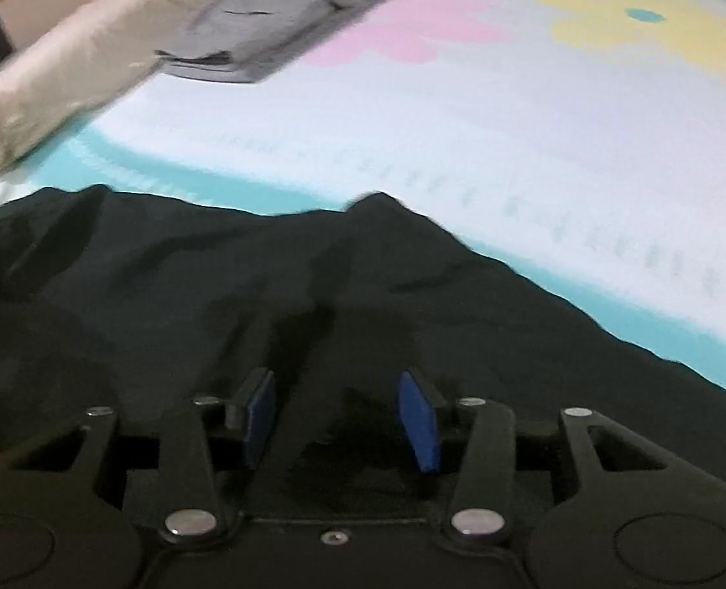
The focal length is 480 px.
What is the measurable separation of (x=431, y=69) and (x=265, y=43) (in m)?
0.196

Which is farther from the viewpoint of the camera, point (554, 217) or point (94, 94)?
point (94, 94)

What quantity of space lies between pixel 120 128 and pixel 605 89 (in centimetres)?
48.4

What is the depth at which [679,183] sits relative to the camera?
285mm

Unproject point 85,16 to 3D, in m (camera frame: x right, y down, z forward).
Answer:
(-0.373, -0.378, 0.519)

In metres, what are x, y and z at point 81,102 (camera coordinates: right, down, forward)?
(-0.346, -0.238, 0.511)

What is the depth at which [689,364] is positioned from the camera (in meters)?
0.209

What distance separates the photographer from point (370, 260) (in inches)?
10.61

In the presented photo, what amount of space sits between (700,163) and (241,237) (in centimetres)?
32.7

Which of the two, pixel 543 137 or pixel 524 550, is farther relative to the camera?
pixel 543 137

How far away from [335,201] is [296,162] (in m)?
0.063

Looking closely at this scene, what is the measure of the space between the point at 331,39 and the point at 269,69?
0.278 feet

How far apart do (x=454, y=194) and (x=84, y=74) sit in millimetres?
493

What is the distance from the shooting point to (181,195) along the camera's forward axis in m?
0.366

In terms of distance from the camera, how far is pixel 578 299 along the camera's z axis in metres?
0.248

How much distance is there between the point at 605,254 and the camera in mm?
262

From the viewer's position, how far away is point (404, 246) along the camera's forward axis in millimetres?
271

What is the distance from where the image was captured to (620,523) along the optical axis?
2.21 inches

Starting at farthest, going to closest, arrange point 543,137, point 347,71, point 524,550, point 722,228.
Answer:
1. point 347,71
2. point 543,137
3. point 722,228
4. point 524,550

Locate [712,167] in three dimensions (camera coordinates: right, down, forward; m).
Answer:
(0.257, -0.091, 0.289)

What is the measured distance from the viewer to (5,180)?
1.532 feet

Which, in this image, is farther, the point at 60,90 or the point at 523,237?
the point at 60,90

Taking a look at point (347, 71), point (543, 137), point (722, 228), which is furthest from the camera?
point (347, 71)
